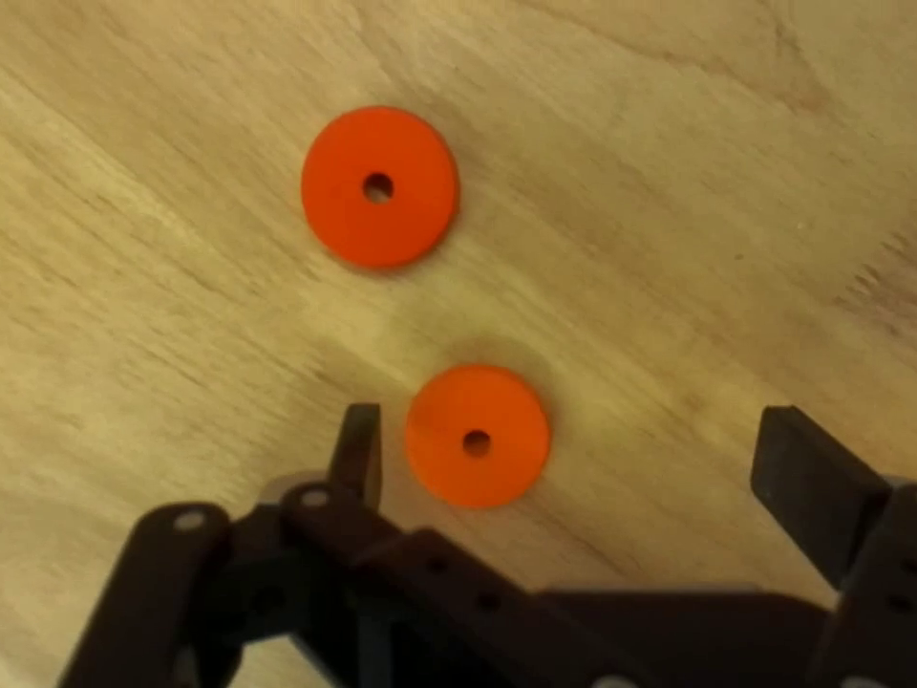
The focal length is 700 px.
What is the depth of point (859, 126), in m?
0.165
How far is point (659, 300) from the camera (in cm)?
17.5
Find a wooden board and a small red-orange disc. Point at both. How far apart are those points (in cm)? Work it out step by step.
Wooden board: pixel (744, 240), depth ≈ 17.2 cm
Small red-orange disc: pixel (379, 173), depth ≈ 16.2 cm
Offset across the image ≈ 9.0 cm
Depth offset = 17.2 - 16.2 = 1.0 cm
Distance = √(offset across the image² + depth offset²) = √(9.0² + 1.0²) = 9.1 cm
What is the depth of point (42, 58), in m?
0.165
